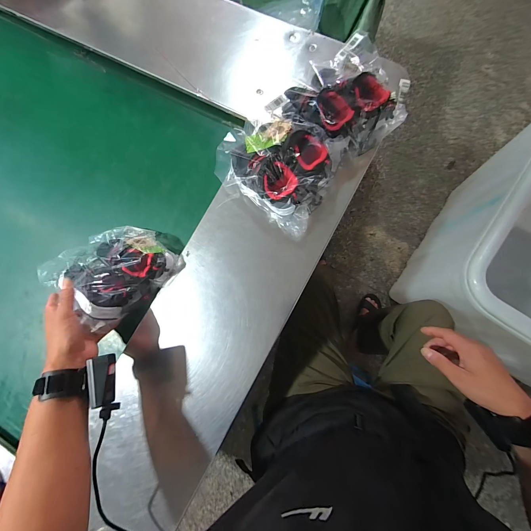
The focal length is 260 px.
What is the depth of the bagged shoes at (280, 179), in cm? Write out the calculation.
Opposite edges: (217, 147), (322, 199)
Physical span: about 21.6 cm
Span in pixels = sqrt((322 - 217)^2 + (199 - 147)^2) = 117 px
Distance from the camera = focal length * physical span / span in pixels = 260 * 21.6 / 117 = 48.0 cm
